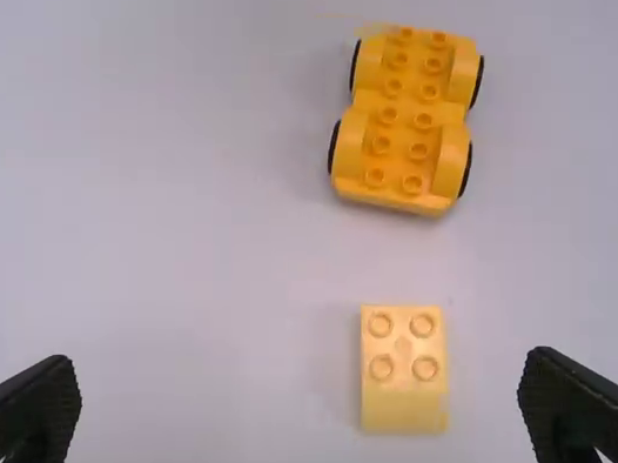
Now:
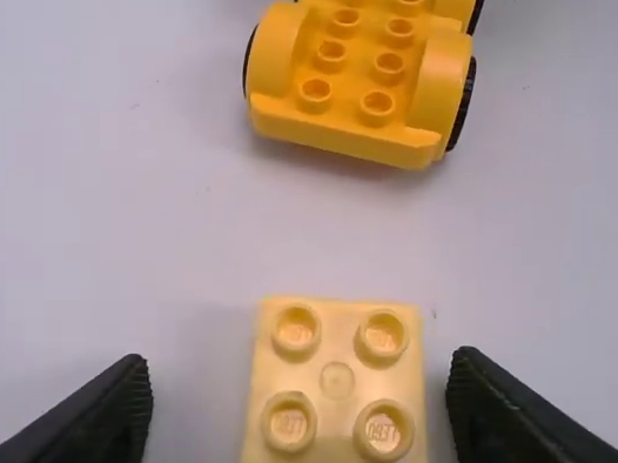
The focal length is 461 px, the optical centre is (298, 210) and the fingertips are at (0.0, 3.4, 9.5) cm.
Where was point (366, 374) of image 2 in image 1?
[416, 342]
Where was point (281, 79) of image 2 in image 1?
[355, 169]
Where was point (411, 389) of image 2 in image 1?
[438, 348]
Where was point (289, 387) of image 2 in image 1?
[380, 350]
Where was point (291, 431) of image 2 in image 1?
[384, 370]
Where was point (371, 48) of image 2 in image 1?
[406, 137]
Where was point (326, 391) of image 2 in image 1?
[398, 352]
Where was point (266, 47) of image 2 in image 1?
[344, 148]
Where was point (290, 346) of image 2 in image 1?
[378, 331]
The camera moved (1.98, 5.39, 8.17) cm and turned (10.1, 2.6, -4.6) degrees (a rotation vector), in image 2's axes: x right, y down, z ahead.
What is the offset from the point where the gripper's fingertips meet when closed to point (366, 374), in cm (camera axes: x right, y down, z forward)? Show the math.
In image 1: (416, 342)
Lens distortion: small
Corrected for the turn = (416, 342) rotated by (-10.1, -2.6, 4.6) degrees = (387, 443)
Disparity in y = 443 - 374 = 69 px
Pixels from centre = 443 - 210 = 233 px
Depth = (focal length * move down - pixels from centre * move ahead) / disparity = (461 * 5.39 - 233 * 8.17) / 69 = (2484.79 - 1903.61) / 69 = 581.18 / 69 = 8.4 cm
Right of the camera = (x - centre x) * depth / focal length = (366 - 298) * 8.4 / 461 = 1.2 cm
Down from the camera = (y - centre y) * depth / focal length = (374 - 210) * 8.4 / 461 = 3.0 cm
Offset = (right, down, depth) - fingertips = (1.2, 3.0, 8.4) - (0.0, 3.4, 9.5) = (1.2, -0.4, -1.1) cm
Between the fingers? yes
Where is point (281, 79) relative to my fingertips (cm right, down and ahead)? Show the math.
In image 1: (355, 169)
Lens distortion: small
Corrected for the turn = (355, 169) rotated by (-10.1, -2.6, 4.6) degrees = (334, 254)
Disparity in y = 254 - 79 = 175 px
Pixels from centre = 254 - 210 = 44 px
Depth = (focal length * move down - pixels from centre * move ahead) / disparity = (461 * 5.39 - 44 * 8.17) / 175 = (2484.79 - 359.48) / 175 = 2125.31 / 175 = 12.1 cm
Right of the camera = (x - centre x) * depth / focal length = (281 - 298) * 12.1 / 461 = -0.4 cm
Down from the camera = (y - centre y) * depth / focal length = (79 - 210) * 12.1 / 461 = -3.4 cm
Offset = (right, down, depth) - fingertips = (-0.4, -3.4, 12.1) - (0.0, 3.4, 9.5) = (-0.4, -6.8, 2.6) cm
Between the fingers? no
